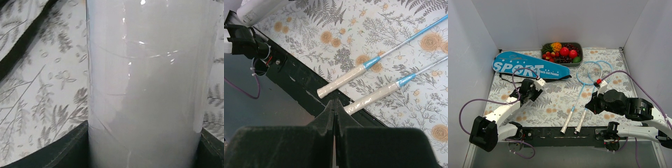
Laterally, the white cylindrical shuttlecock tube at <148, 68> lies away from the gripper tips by 0.3 centimetres to the right.
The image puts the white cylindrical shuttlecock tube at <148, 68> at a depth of 8.8 centimetres.
